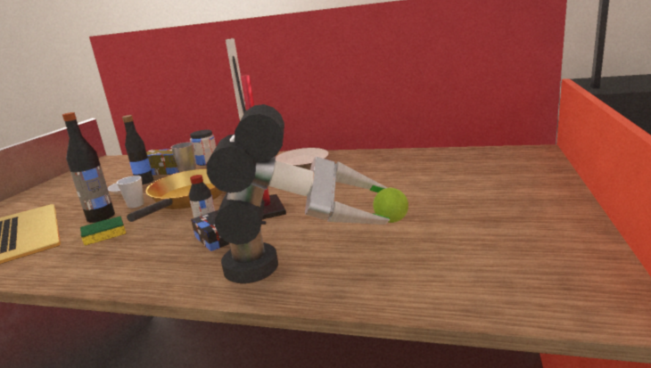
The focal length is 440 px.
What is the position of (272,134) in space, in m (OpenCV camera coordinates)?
(-0.093, -0.085, 0.773)

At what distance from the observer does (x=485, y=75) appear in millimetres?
1533

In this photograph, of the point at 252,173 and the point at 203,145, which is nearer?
the point at 252,173

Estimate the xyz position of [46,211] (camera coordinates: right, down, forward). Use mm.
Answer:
(-833, 83, 1328)

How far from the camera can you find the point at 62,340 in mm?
1736

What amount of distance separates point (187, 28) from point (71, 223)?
89.9cm

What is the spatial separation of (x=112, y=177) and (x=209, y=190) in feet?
2.343

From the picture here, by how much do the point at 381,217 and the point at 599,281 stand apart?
1.267 ft

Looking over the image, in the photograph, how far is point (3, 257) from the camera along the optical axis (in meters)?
1.068

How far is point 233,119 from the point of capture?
1.853m

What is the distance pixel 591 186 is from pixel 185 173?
1161mm

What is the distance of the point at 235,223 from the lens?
32.56 inches

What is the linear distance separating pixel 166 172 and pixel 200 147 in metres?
0.148

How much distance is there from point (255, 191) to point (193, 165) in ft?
2.473

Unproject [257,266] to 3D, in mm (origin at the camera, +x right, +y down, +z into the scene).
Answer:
(-132, 160, 858)

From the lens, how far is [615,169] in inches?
36.03

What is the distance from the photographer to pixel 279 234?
1048 millimetres

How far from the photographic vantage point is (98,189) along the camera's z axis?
1.221 meters

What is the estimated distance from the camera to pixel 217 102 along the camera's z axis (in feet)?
6.047
